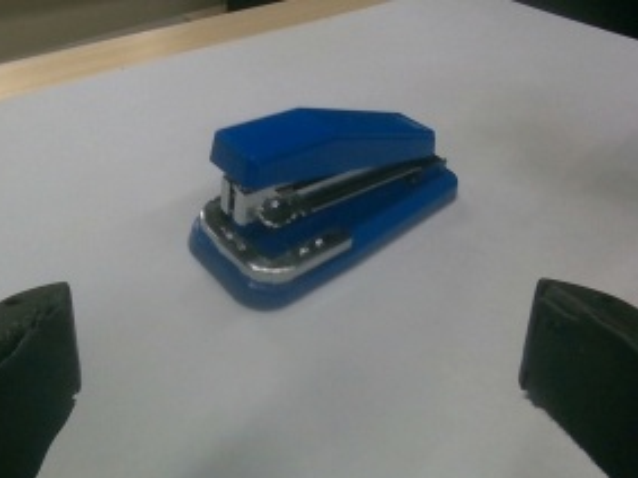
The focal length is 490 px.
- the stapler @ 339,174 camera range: 19.9 cm
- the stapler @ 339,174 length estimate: 11.5 cm
